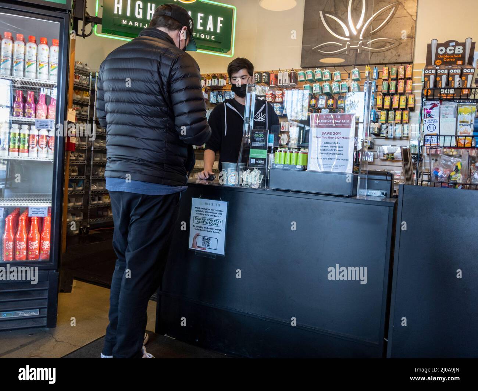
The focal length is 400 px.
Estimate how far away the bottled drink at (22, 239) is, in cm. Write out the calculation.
Endpoints: (23, 212), (21, 260)
Physical size: about 34.6 cm
Size in the image = sqrt((23 - 21)^2 + (260 - 212)^2) = 48 px
Distance from the camera = focal length * physical size / size in the image = 400 * 34.6 / 48 = 288.3 cm
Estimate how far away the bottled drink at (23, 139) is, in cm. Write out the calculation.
Endpoints: (24, 124), (23, 157)
Physical size: about 23.9 cm
Size in the image = sqrt((24 - 23)^2 + (157 - 124)^2) = 33 px
Distance from the camera = focal length * physical size / size in the image = 400 * 23.9 / 33 = 289.7 cm
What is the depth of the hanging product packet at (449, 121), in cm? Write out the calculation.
Endpoints: (448, 101), (447, 146)
Physical size: about 32.2 cm
Size in the image = sqrt((448 - 447)^2 + (146 - 101)^2) = 45 px
Distance from the camera = focal length * physical size / size in the image = 400 * 32.2 / 45 = 286.2 cm
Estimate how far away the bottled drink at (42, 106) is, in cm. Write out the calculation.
Endpoints: (42, 93), (40, 119)
Physical size: about 19.8 cm
Size in the image = sqrt((42 - 40)^2 + (119 - 93)^2) = 26 px
Distance from the camera = focal length * physical size / size in the image = 400 * 19.8 / 26 = 304.6 cm
